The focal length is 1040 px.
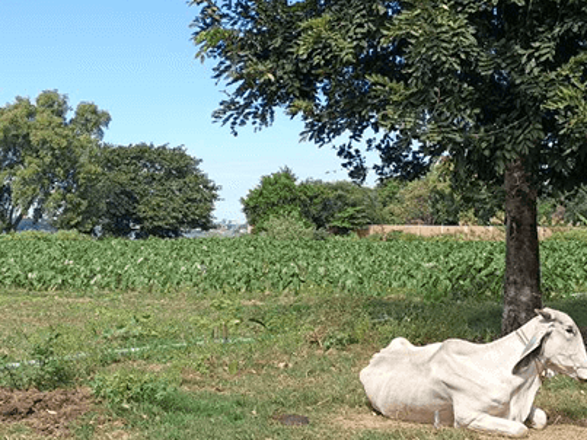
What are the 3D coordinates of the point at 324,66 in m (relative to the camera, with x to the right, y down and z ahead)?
(0.39, -1.93, 13.04)

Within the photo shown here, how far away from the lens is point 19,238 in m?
47.6

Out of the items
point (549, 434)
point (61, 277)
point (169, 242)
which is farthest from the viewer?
point (169, 242)

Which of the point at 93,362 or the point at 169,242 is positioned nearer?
the point at 93,362

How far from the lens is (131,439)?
857 cm

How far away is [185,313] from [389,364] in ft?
34.1

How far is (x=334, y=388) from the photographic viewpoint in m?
10.9

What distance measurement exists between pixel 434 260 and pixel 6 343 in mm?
15456

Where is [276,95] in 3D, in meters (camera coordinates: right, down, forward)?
(-0.23, -1.65, 13.80)

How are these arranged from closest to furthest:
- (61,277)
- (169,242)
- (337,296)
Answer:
(337,296) → (61,277) → (169,242)

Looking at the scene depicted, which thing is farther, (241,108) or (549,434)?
(241,108)

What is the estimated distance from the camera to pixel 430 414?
9.33m

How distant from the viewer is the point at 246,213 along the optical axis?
7200 cm

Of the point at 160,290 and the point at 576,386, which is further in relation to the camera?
the point at 160,290

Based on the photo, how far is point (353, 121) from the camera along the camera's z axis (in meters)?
13.5

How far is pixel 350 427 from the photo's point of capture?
30.1 feet

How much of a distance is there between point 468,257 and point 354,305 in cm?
1056

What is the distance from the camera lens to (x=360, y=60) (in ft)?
42.9

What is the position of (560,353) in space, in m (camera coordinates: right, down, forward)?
(2.41, 1.21, 9.37)

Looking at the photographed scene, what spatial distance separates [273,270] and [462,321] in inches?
448

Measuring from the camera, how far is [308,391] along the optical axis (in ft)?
35.3

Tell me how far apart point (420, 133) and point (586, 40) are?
215 centimetres

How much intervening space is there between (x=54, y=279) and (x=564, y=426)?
19.1 m
